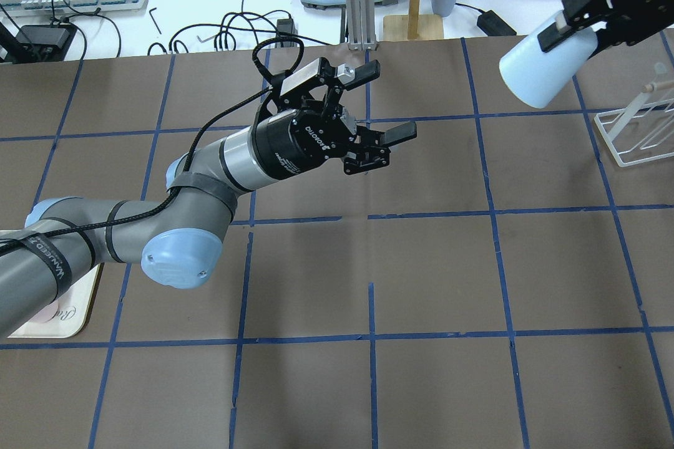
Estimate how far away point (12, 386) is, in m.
0.79
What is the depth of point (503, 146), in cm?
93.9
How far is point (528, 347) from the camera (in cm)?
76.5
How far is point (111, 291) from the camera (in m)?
0.85
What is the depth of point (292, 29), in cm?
120.9
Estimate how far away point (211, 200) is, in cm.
51.2
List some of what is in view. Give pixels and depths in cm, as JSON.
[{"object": "black power adapter", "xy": [35, 43], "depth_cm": 122.2}, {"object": "silver aluminium frame post", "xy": [361, 14], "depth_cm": 97.0}, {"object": "wooden mug tree stand", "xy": [414, 25], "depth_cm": 114.8}]
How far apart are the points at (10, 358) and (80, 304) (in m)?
0.15
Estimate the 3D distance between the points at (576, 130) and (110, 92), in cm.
109.1
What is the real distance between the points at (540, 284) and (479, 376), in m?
0.21
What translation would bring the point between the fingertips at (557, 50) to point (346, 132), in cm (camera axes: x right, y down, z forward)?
-23.6, 9.0, 0.6
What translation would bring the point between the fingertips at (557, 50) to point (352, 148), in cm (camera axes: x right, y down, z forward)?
-22.9, 10.7, 1.8
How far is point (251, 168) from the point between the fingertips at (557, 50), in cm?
37.1
